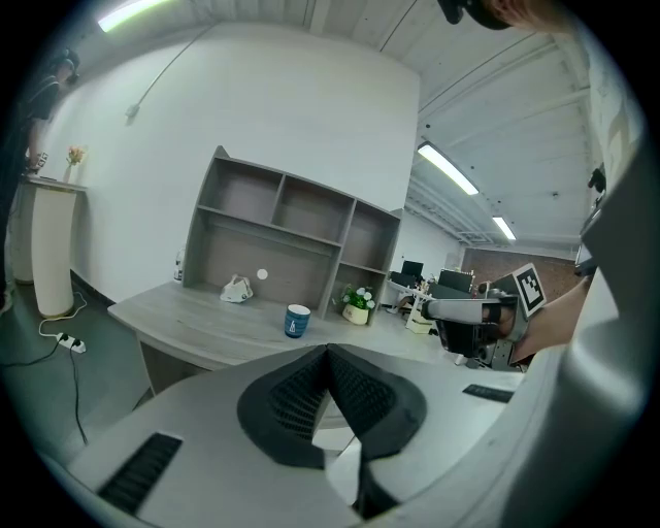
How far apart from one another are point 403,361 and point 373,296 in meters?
0.742

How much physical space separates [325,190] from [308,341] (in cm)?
59.8

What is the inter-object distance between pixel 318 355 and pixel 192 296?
0.654 meters

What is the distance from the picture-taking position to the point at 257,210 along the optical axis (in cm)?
66.6

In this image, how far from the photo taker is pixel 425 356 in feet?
6.454

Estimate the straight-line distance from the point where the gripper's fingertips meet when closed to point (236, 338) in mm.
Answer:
418

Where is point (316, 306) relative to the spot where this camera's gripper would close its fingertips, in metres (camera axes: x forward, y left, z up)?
(0.694, 0.088, -0.177)

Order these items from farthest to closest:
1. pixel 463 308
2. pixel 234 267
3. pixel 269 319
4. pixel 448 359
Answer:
pixel 448 359 → pixel 234 267 → pixel 269 319 → pixel 463 308

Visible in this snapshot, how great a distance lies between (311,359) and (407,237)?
4641mm

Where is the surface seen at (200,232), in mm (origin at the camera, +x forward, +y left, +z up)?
(557, 572, 136)

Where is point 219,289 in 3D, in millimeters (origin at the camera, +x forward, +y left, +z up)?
(626, 520, -120)

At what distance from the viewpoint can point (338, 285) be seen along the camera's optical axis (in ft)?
2.665

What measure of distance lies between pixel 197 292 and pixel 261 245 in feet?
1.137

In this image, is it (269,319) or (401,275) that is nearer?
(269,319)

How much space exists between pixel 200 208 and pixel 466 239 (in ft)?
22.223

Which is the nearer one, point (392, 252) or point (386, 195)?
point (392, 252)

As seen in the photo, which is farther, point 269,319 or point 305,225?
point 305,225

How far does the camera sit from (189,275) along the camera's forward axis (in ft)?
1.752

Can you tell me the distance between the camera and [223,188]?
0.605m

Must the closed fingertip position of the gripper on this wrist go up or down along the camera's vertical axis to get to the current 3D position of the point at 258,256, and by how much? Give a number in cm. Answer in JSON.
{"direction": "up", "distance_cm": 8.7}

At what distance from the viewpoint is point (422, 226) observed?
4.198 metres

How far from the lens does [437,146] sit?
66.86 inches

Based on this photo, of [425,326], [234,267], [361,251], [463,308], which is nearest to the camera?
[463,308]

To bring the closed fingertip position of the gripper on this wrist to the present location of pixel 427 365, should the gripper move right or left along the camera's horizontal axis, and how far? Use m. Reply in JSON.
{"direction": "right", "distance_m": 0.040}

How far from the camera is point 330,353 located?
0.328ft

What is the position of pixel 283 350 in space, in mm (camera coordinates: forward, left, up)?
(404, 139, -251)

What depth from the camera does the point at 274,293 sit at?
29.08 inches
